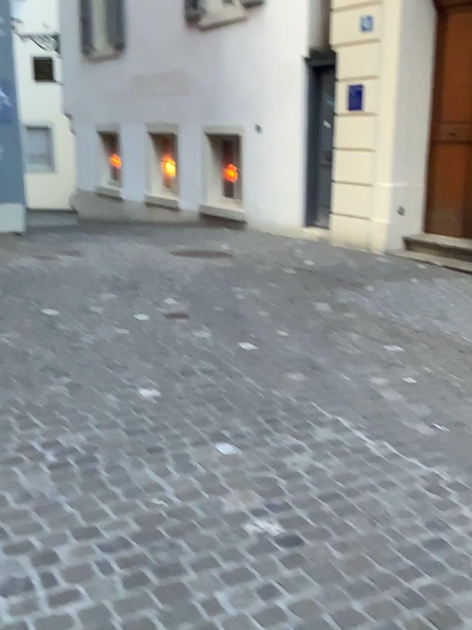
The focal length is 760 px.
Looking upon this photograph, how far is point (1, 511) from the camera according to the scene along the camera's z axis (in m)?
2.57

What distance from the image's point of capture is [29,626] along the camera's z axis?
1991 mm

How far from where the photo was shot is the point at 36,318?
188 inches

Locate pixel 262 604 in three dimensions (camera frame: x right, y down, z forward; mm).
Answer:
(73, 802, 2118)

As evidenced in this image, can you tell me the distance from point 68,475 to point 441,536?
1.35 m

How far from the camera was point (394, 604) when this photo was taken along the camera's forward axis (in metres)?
2.18

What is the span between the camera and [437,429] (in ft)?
11.7

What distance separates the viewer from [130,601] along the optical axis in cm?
212

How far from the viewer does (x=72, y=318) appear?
15.9 ft

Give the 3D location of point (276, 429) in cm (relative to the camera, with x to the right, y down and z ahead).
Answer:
(18, 51, 340)

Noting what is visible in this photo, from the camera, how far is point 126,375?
154 inches

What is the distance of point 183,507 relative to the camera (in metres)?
2.65

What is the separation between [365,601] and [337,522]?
43cm

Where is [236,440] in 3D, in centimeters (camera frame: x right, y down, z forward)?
(1, 53, 324)
